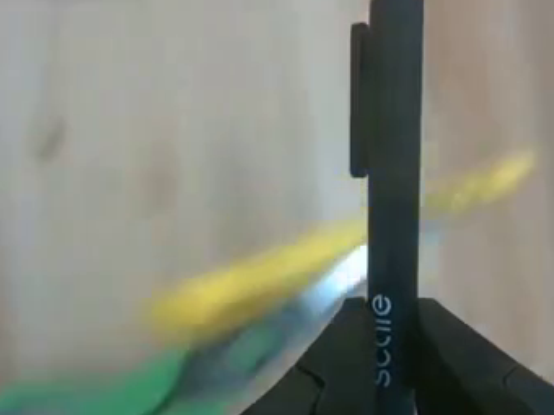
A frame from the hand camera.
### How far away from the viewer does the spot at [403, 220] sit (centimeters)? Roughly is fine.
10

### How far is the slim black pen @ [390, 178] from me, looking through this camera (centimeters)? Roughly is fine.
10

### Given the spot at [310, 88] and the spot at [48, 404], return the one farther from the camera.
spot at [310, 88]

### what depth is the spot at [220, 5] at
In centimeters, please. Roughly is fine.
18

